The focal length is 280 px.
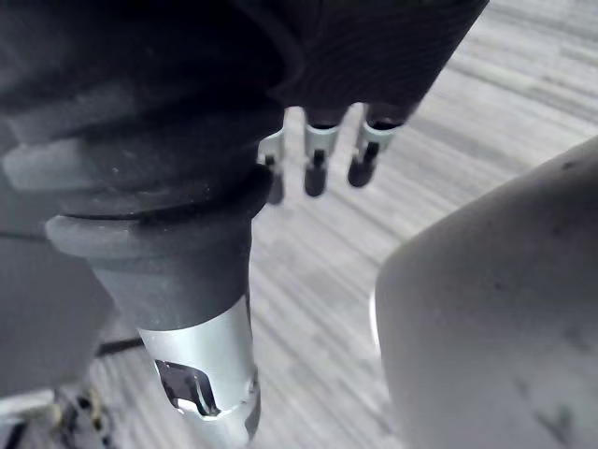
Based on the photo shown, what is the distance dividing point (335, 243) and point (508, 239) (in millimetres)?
524

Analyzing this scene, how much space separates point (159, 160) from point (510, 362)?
0.647ft

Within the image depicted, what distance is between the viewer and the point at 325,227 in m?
0.726

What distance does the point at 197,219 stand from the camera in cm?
6.0

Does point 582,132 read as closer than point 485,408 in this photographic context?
No

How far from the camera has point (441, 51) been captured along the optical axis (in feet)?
0.258

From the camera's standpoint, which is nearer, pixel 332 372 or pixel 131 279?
pixel 131 279

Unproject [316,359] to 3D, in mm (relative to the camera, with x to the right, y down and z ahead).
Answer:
(61, 298, 678)

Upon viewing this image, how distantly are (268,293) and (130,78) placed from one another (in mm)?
747

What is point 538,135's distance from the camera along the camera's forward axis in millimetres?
562

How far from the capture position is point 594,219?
0.499 feet

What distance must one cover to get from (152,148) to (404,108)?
91 millimetres

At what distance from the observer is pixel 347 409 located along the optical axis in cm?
62.6

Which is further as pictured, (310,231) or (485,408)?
(310,231)

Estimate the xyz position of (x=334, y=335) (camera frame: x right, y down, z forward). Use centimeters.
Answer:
(10.2, 23.7, 66.9)

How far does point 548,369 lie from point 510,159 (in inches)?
22.92

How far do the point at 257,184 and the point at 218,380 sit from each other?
59mm

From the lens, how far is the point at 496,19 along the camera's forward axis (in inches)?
25.07

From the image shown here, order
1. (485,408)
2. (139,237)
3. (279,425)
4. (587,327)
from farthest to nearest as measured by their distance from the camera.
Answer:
(279,425), (485,408), (587,327), (139,237)

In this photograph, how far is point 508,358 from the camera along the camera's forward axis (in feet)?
0.513

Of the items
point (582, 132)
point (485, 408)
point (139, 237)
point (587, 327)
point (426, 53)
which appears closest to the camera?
point (139, 237)

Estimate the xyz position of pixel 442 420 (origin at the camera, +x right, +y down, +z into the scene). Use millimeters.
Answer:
(84, 103, 156)

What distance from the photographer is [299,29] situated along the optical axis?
0.060 metres
